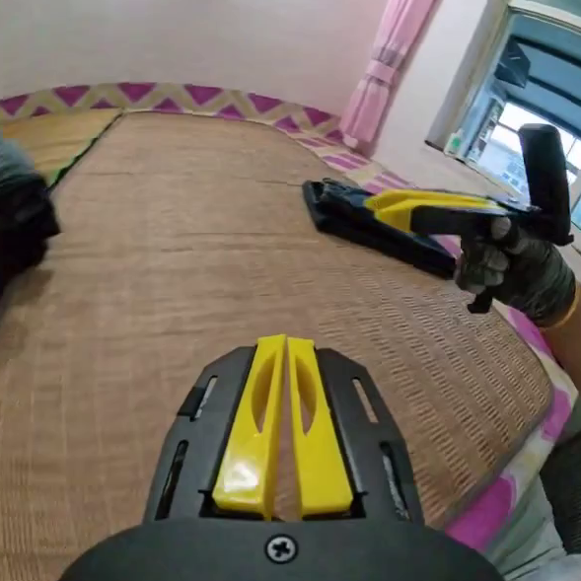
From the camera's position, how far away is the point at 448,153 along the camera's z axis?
1.296m

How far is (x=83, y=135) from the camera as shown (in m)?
0.744

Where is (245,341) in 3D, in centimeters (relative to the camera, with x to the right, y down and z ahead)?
(-4.7, 5.2, 28.2)

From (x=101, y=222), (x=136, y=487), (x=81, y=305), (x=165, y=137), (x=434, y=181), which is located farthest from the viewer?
(x=434, y=181)

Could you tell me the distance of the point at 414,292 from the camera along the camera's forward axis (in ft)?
1.523

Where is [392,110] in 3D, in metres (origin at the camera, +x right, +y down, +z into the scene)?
(0.642, -1.186, 1.562)

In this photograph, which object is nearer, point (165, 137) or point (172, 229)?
point (172, 229)

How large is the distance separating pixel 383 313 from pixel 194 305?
25.8cm

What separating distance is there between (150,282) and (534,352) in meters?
0.742

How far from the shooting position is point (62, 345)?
0.211 m

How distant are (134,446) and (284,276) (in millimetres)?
279

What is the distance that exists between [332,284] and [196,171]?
47.2 centimetres

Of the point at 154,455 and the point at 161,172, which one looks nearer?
the point at 154,455

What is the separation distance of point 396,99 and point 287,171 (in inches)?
51.63

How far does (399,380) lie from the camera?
30.1cm

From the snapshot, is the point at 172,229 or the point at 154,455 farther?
the point at 172,229

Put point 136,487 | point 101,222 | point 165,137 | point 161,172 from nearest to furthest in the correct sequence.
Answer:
point 136,487 → point 101,222 → point 161,172 → point 165,137

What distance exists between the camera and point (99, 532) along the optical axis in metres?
0.113

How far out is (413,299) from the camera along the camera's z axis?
1.465ft

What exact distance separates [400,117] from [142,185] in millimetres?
1652

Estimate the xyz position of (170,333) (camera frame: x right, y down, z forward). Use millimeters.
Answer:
(-121, 41, 262)

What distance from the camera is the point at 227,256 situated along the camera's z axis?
1.273 ft

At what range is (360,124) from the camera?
1.658 metres
